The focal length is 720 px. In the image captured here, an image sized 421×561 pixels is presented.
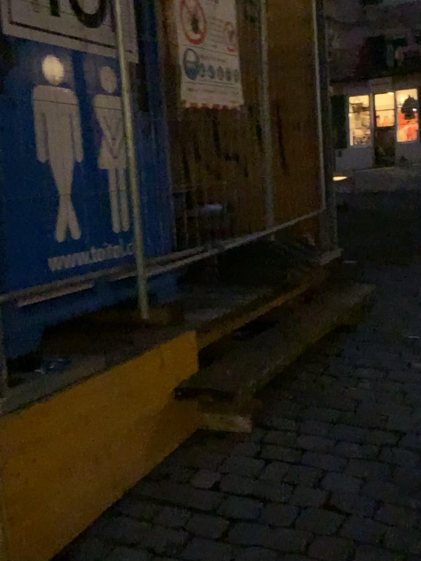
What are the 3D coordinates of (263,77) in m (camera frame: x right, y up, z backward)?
(0.29, 1.10, -3.85)

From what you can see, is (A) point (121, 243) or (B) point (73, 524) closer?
(B) point (73, 524)

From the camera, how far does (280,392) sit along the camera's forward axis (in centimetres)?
319

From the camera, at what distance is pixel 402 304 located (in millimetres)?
4420

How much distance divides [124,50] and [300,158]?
6.29ft

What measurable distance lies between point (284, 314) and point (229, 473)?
1347mm

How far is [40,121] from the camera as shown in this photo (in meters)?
2.39

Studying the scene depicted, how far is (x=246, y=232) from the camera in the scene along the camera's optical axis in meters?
3.72

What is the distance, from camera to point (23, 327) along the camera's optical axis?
2.33 m

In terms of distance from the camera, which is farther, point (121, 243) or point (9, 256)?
point (121, 243)

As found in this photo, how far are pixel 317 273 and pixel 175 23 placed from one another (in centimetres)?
188

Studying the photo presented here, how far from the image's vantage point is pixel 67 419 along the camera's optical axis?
2312mm

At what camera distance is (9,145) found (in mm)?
2268

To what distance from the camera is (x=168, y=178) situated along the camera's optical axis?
120 inches

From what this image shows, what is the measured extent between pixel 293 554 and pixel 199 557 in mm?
286

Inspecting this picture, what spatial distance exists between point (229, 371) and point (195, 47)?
1.42m

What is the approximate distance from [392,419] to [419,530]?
2.63ft

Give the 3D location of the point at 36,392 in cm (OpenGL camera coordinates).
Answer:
(-53, -34, -223)

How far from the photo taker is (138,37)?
9.43 ft

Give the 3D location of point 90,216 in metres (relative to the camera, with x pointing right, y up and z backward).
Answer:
(-0.44, 0.24, -2.66)
